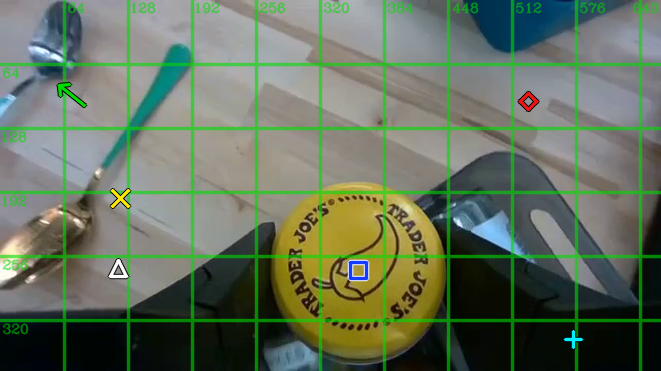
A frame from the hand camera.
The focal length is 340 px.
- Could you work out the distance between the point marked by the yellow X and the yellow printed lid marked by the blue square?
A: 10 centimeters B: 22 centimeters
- B
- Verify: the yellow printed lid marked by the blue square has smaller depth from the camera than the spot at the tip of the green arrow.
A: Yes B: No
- A
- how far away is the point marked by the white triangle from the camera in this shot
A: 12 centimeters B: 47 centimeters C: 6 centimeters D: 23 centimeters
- D
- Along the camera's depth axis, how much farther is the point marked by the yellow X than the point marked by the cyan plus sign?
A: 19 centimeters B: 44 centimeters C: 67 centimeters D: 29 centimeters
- A
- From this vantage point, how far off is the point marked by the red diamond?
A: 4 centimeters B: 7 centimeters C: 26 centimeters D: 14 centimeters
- C
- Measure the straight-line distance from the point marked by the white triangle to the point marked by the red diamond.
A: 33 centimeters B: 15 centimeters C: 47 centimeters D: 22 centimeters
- A
